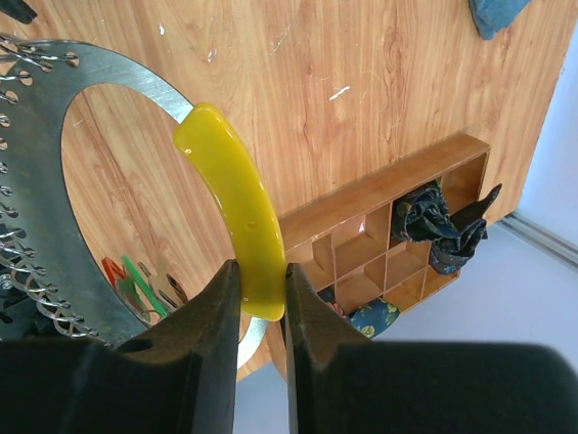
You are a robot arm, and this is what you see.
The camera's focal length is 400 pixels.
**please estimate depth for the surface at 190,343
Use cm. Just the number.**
7.4

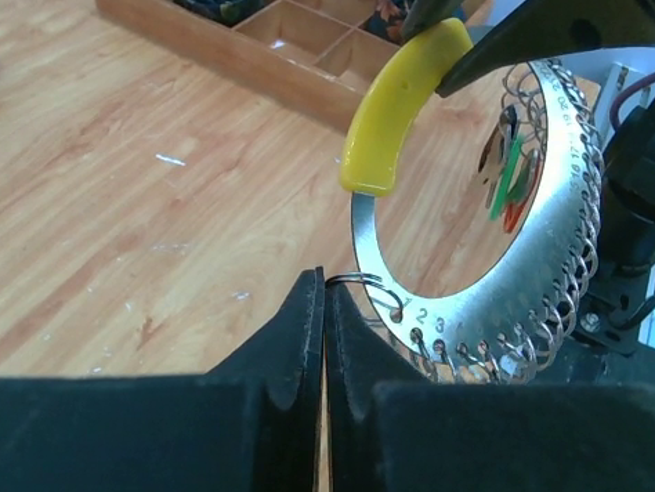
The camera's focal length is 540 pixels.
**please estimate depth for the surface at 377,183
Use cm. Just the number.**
15.7

